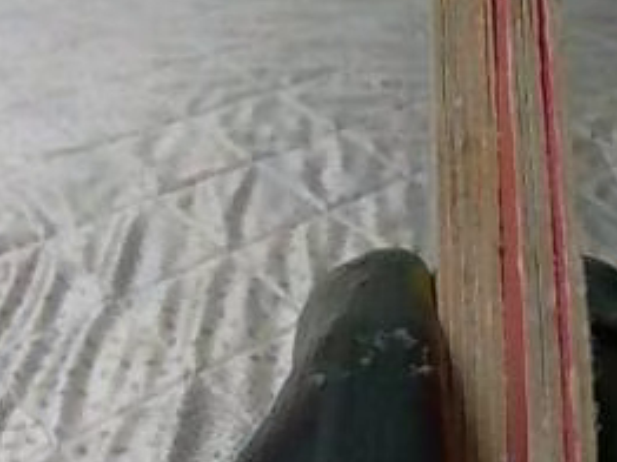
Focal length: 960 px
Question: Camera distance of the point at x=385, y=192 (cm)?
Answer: It's roughly 78.7 cm from the lens.

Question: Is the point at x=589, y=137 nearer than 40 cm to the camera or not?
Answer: No

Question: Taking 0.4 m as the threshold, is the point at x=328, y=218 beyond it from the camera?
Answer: Yes

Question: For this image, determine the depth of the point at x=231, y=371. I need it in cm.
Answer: 62.1 cm from the camera.

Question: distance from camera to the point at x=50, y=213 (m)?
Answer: About 0.756 m.

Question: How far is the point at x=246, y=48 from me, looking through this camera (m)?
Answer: Close to 0.983 m.

